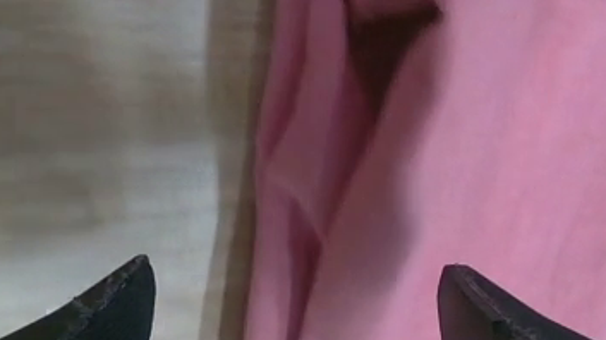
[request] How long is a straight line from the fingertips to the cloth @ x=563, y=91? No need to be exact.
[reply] ~8 cm
